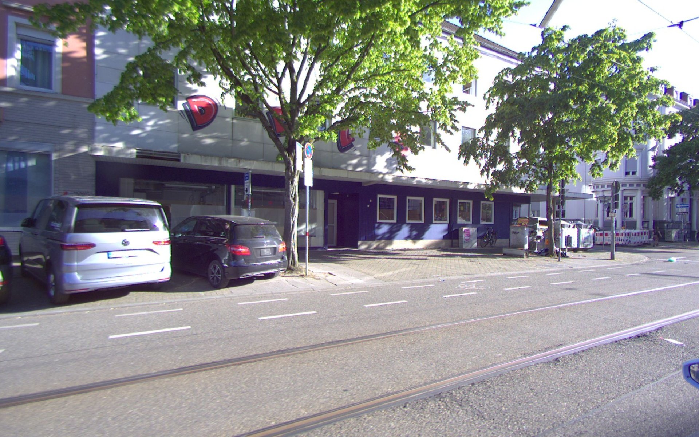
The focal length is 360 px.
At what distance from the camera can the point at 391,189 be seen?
59.0 feet

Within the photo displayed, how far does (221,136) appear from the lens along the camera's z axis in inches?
542

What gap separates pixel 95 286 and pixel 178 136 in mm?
7252

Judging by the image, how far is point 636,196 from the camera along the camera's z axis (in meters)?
32.3

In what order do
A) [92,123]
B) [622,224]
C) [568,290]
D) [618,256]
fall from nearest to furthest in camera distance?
[568,290] → [92,123] → [618,256] → [622,224]

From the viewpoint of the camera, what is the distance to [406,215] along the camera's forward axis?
20.5m

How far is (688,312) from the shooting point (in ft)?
19.7

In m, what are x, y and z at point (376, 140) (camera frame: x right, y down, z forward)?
(1.04, -3.32, 15.36)

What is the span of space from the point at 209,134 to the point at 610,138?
15.3 meters

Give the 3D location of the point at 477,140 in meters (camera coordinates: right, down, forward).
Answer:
(5.33, -3.30, 15.21)

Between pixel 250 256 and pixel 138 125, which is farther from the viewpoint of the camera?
pixel 138 125

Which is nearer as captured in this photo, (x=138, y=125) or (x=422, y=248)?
(x=138, y=125)

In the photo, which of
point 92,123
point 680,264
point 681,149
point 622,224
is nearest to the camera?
point 92,123

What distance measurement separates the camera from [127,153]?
36.8 feet

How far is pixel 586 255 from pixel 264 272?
14.7m

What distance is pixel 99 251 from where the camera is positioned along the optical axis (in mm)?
6378

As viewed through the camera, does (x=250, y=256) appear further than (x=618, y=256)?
No

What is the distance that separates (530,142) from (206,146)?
12611 millimetres

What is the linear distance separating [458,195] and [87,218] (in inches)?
700

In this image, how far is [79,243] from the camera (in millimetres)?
6177

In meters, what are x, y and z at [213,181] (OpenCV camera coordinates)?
(-6.30, -1.76, 16.36)

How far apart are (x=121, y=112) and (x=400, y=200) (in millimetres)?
12591

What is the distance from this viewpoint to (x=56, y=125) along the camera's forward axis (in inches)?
445
